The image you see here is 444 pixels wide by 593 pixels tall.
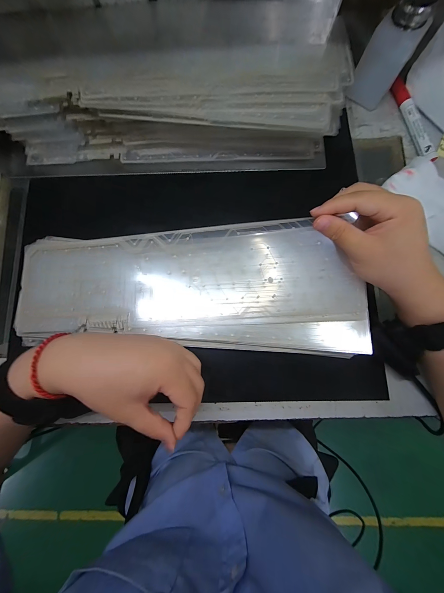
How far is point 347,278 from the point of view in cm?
25.3

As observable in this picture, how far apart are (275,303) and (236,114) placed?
0.733 ft

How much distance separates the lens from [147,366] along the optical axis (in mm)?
177

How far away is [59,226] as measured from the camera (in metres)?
0.374

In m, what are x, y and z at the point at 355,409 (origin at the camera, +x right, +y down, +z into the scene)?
(0.162, 0.137, 0.268)

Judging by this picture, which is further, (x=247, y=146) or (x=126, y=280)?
(x=247, y=146)

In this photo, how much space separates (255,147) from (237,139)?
0.027 metres

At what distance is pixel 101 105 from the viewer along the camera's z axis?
25.9 centimetres

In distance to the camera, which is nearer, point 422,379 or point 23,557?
point 422,379

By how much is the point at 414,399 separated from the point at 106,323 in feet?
1.262

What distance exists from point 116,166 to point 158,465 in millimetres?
511

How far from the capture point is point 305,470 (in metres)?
0.398

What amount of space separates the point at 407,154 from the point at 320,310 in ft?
0.923

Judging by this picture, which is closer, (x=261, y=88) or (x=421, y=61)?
(x=261, y=88)

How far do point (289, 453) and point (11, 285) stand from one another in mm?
515

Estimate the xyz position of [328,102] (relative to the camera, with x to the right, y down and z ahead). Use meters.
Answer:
(0.118, -0.215, 0.245)

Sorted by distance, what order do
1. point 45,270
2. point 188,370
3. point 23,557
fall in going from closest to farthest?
point 188,370 < point 45,270 < point 23,557

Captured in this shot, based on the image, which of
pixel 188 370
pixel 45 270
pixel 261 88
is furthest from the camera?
pixel 45 270

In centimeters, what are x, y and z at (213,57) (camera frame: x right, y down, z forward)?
(-0.9, -26.7, 24.7)

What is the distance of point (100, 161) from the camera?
0.328m

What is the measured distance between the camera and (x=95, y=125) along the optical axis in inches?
11.68

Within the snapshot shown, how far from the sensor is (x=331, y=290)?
0.262m

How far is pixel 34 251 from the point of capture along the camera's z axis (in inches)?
11.23
